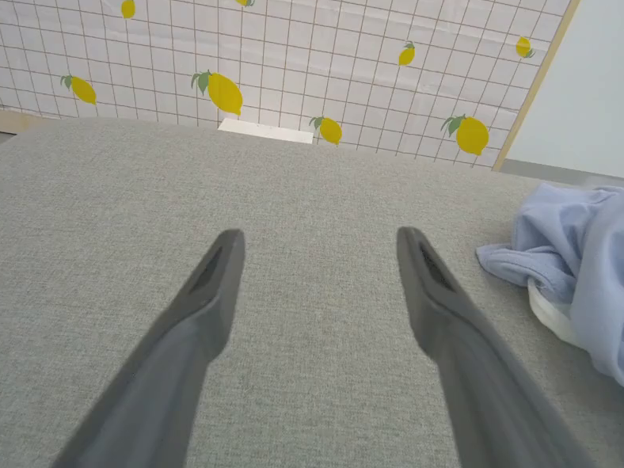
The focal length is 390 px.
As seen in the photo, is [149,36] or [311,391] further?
[149,36]

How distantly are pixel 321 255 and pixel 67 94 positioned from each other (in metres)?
0.937

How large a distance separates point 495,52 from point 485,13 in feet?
0.280

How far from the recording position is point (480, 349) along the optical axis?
0.069 m

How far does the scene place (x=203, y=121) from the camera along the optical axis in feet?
3.011

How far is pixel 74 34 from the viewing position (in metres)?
0.803

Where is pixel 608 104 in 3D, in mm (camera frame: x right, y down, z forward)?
(817, -356, 1028)

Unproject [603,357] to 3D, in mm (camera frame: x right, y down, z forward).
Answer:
(145, 61, 192)

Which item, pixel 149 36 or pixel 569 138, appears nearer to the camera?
pixel 149 36

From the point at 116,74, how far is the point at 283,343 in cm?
88.8

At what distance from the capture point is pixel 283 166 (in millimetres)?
363

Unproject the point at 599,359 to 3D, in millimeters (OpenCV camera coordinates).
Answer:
(146, 63, 196)

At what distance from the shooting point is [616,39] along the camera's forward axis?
0.921 metres

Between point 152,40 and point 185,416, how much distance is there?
0.924m

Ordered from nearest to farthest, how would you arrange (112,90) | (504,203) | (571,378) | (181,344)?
(181,344)
(571,378)
(504,203)
(112,90)

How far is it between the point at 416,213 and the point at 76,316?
25.7cm

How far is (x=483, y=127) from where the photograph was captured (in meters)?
0.895

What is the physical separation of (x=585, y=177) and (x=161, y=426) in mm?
1377

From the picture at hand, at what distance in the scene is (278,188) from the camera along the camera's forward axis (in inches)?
12.94

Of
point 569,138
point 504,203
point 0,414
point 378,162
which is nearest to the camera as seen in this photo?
point 0,414

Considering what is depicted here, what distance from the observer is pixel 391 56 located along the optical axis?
80.5 cm

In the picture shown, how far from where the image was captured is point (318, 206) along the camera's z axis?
0.316 m
